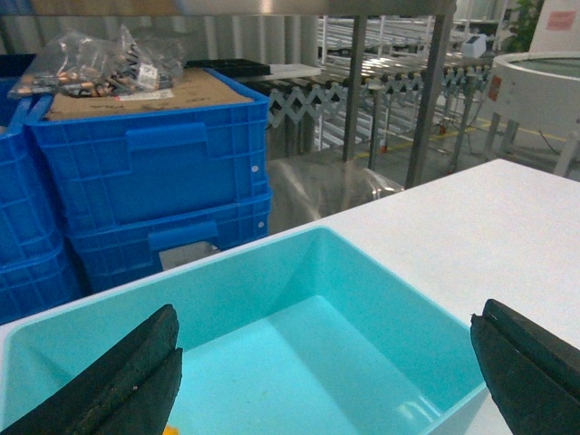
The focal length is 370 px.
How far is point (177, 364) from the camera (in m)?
0.098
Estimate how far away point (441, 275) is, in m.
0.518
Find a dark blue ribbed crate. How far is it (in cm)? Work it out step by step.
Location: (120, 256)
Edges: (84, 262), (267, 225)
Size in the image = √((267 - 84)² + (262 - 225)²) = 187 px
True size ≈ 28.8 cm
Depth = focal length · true size / size in the image = 370 · 28.8 / 187 = 57.0 cm
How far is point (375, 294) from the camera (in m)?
0.373
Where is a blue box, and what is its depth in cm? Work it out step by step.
Location: (125, 169)
Edges: (57, 184), (265, 124)
Size in the image = √((265 - 57)² + (184 - 124)²) = 216 px
True size ≈ 29.7 cm
Depth = focal length · true size / size in the image = 370 · 29.7 / 216 = 50.9 cm
